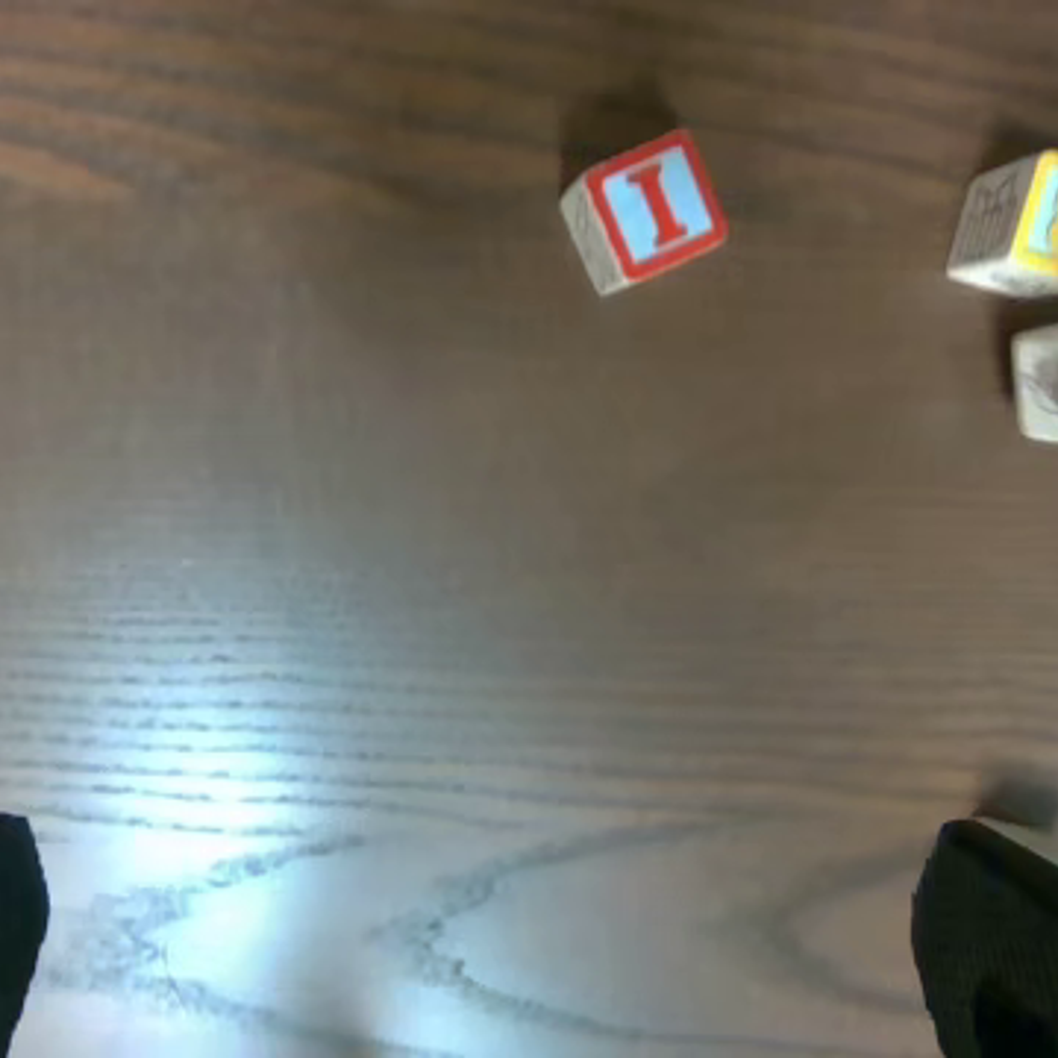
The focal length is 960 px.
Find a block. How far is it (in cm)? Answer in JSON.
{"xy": [645, 216], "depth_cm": 23.8}
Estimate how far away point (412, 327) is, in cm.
26.6
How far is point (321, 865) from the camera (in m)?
0.283
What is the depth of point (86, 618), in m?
0.267
